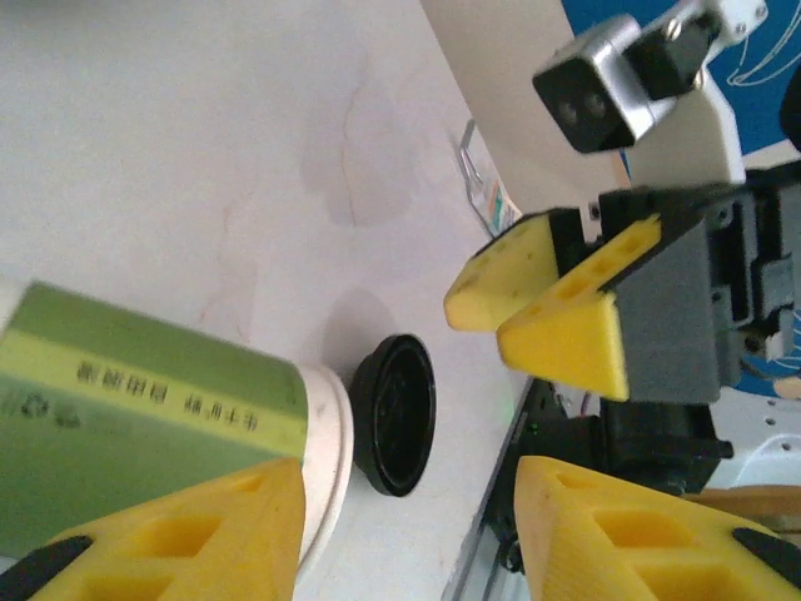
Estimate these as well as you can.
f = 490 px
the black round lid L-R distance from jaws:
7 millimetres left
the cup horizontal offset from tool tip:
67 millimetres left
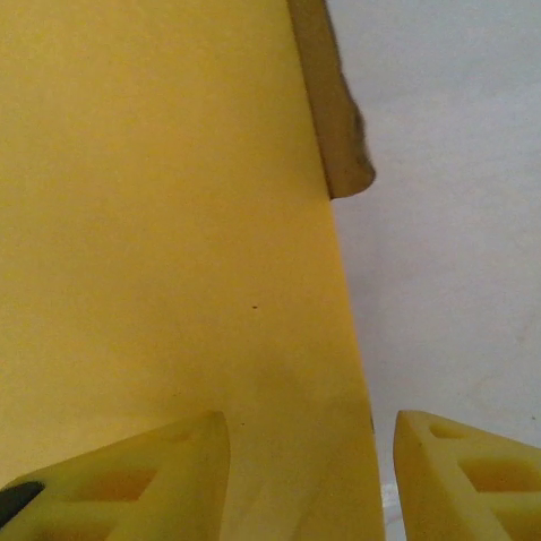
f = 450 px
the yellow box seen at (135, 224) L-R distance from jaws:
45 millimetres left
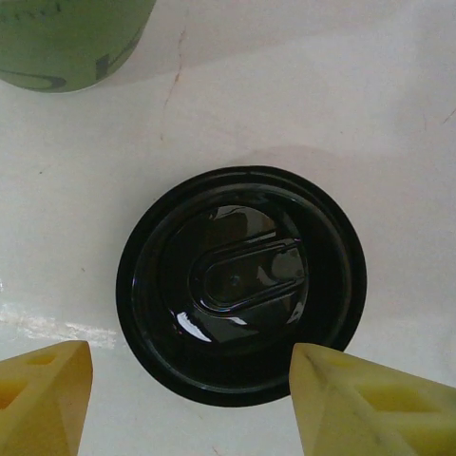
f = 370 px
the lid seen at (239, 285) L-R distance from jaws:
18 millimetres right
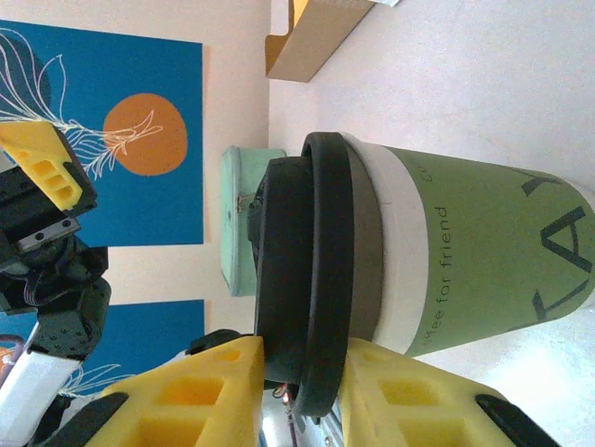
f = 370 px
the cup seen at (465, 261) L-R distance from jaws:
49 millimetres right
